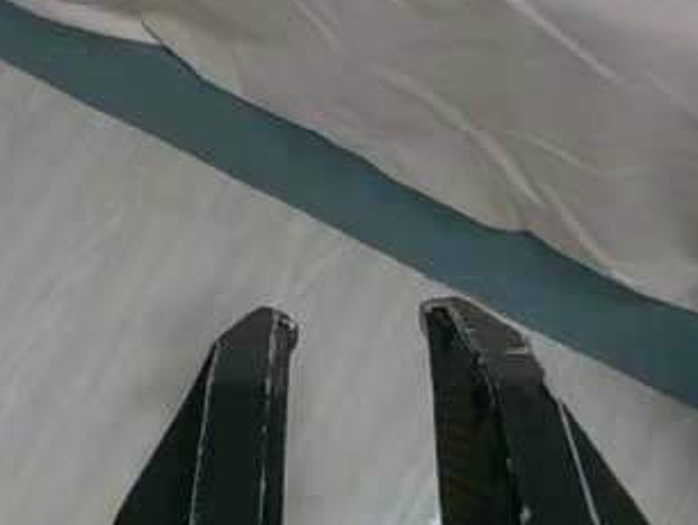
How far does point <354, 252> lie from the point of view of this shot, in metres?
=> 0.776 metres.
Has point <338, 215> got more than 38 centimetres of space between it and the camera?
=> Yes.
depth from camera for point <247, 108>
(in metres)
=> 0.610 metres.
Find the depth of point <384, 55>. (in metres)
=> 0.440 metres.
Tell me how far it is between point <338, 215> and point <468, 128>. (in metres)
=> 0.291 metres.
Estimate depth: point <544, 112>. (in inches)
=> 16.2 inches.
